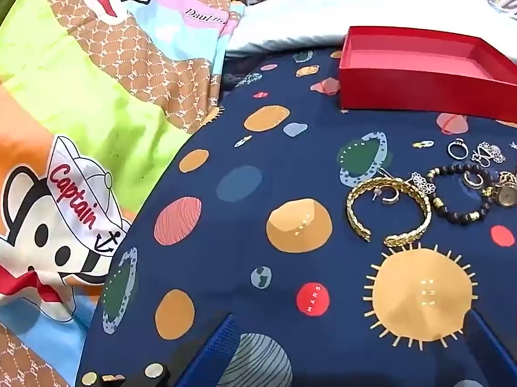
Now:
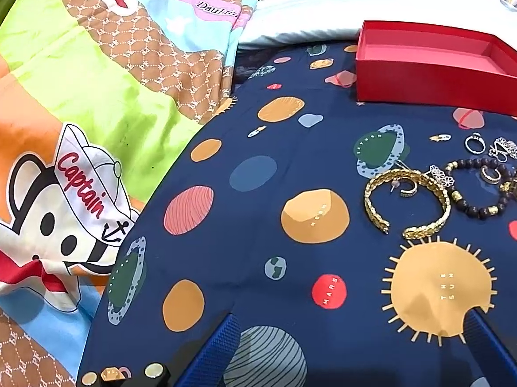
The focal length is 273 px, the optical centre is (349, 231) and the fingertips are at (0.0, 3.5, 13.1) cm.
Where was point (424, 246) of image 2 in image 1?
[405, 253]
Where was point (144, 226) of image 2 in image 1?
[136, 237]
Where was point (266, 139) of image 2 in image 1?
[252, 149]
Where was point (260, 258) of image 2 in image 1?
[247, 267]
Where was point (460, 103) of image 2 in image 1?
[444, 108]
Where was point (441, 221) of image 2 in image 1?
[422, 228]
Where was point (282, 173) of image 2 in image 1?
[267, 183]
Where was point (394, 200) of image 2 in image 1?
[376, 208]
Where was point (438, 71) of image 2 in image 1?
[422, 77]
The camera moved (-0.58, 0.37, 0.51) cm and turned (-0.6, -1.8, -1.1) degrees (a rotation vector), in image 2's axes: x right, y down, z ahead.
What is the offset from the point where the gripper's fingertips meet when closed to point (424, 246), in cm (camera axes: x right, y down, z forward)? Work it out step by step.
In image 1: (405, 253)
Lens distortion: too large to triangulate
Estimated depth ≈ 16.5 cm
Right of the camera ≈ 4.7 cm
Down from the camera ≈ 0.9 cm
From the fingertips = (right, down, depth) - fingertips = (4.7, 0.9, 16.5) - (0.0, 3.5, 13.1) = (4.7, -2.6, 3.4) cm
Between the fingers? no
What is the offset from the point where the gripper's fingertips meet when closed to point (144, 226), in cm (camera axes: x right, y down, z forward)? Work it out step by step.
In image 1: (136, 237)
Lens distortion: too large to triangulate
Estimated depth ≈ 18.4 cm
Right of the camera ≈ -17.4 cm
Down from the camera ≈ -0.5 cm
From the fingertips = (right, down, depth) - fingertips = (-17.4, -0.5, 18.4) - (0.0, 3.5, 13.1) = (-17.4, -4.0, 5.3) cm
Between the fingers? no
